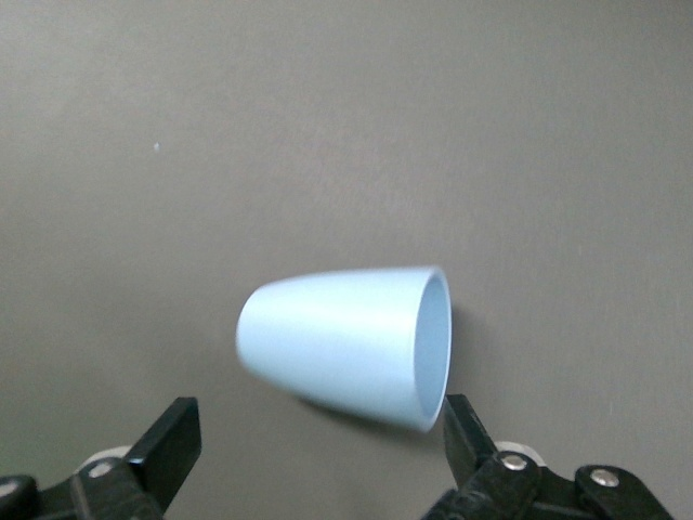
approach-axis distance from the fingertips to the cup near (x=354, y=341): 4.3 centimeters.
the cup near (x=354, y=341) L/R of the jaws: Right.
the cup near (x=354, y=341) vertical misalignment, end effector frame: 2.1 centimeters up.
